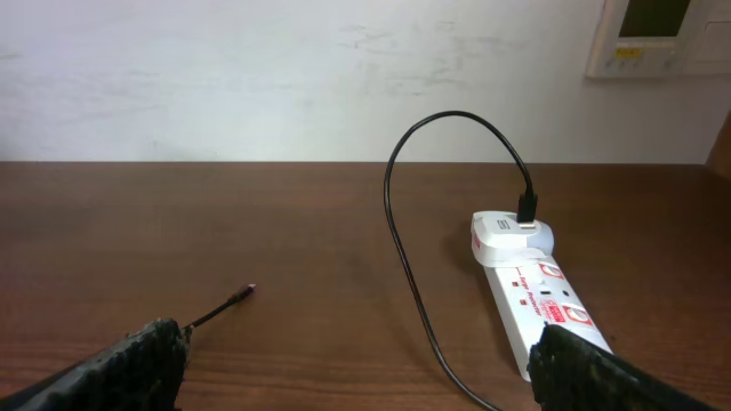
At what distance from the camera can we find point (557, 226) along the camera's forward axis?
454 mm

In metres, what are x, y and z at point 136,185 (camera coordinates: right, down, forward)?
(-0.343, -0.029, 0.560)

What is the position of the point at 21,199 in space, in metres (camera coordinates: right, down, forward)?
(-0.485, -0.007, 0.522)

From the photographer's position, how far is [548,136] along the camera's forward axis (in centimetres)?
59.3

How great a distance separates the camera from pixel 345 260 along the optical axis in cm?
39.9

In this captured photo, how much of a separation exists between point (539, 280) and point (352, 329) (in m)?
0.17

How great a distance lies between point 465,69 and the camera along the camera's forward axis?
54.5 cm

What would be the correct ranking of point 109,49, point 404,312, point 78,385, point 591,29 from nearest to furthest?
point 78,385
point 404,312
point 591,29
point 109,49

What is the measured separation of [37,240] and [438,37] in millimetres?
574

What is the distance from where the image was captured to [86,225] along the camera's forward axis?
462 millimetres

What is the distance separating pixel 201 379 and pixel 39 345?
15.0 centimetres

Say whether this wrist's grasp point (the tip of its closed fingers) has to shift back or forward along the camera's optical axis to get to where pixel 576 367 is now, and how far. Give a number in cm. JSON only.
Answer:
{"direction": "back", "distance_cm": 1.7}

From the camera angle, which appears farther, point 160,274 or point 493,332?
point 160,274

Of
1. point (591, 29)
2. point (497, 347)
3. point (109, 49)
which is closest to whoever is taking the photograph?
point (497, 347)

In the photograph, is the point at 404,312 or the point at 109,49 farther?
the point at 109,49

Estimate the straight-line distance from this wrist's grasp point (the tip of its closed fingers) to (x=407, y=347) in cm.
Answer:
22.4

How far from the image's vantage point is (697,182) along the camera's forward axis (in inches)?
21.85

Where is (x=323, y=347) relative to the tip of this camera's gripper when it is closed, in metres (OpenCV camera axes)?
(-0.031, 0.082, 0.206)

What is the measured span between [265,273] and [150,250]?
145 mm

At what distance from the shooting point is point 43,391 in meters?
0.06

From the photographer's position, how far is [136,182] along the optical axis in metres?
0.57

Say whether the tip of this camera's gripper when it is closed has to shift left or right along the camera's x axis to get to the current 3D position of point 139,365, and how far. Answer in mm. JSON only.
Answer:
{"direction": "left", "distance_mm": 46}

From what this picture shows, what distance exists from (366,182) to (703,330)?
15.88 inches

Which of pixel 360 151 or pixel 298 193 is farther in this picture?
pixel 360 151

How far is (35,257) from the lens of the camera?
1.332ft

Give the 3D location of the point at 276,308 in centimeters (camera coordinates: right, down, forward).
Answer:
(-7.8, 9.6, 33.9)

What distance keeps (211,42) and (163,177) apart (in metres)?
0.22
